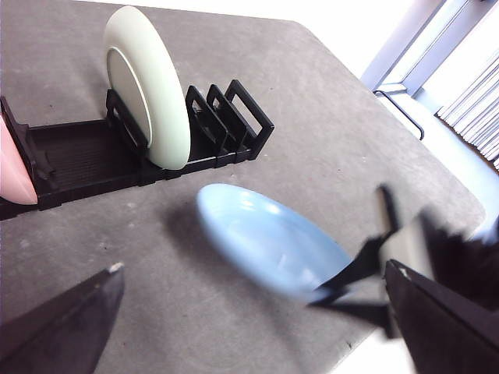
For a straight-on approach to the pale green plate at pixel (147, 86), shift the end effector 112 millimeters left and 41 millimeters up.
The rack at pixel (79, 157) is located 427 millimeters from the end effector's fingertips.
With respect to the fingers, the blue plate at pixel (264, 238) is located on the right.
The forward offset of the pale green plate at pixel (147, 86) from the gripper's fingertips along the gripper's axis is 273 millimeters.
For the fingertips to be even with the blue plate at pixel (264, 238), the arm must advance 286 millimeters.
